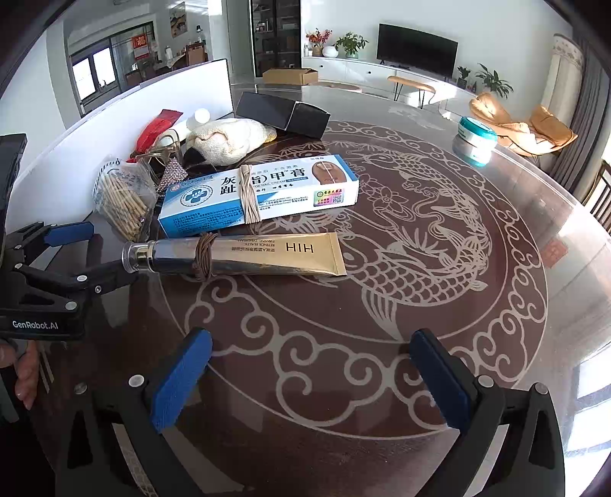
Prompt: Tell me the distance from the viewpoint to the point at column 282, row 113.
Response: 197 millimeters

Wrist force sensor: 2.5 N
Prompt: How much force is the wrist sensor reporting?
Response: The wrist sensor is reporting a force of 2.5 N.

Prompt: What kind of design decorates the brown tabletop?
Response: It has a large circular design with a fish and swirling scrolls in a pale colour.

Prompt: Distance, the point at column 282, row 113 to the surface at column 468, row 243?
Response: 205 millimeters

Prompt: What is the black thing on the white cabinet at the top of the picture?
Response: A television

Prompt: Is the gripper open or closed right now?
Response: Open

